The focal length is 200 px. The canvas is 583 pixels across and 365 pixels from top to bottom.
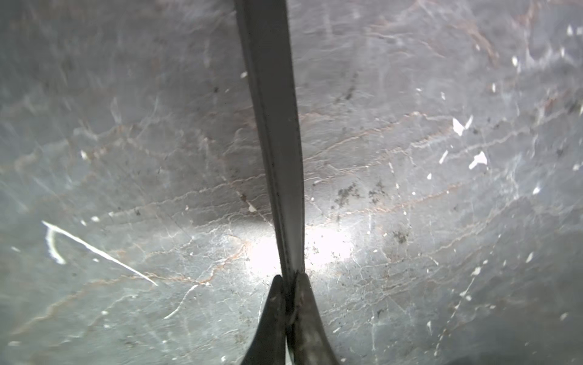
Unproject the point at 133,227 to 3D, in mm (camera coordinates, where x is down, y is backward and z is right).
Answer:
(28, -119, -91)

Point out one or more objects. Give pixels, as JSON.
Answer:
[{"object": "strap", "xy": [274, 126]}]

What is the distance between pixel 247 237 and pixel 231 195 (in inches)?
1.03

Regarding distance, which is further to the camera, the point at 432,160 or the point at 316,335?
the point at 432,160

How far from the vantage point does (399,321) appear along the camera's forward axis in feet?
0.463

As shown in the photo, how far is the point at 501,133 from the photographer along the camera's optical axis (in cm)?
11.8

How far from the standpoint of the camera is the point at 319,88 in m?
0.109

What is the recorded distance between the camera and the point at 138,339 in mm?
134

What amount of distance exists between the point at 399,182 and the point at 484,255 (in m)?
0.079

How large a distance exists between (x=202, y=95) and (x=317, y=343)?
112mm

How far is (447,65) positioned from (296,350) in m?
0.142

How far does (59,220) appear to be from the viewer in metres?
0.116

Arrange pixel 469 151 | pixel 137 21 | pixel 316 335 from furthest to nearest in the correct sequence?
1. pixel 469 151
2. pixel 137 21
3. pixel 316 335

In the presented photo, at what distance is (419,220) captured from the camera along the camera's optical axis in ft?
0.415

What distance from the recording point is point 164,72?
0.103m

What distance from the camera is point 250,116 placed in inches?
4.32

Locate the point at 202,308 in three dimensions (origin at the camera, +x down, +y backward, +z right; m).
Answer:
(0.079, -0.131, -0.057)

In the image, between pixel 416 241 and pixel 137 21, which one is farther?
pixel 416 241
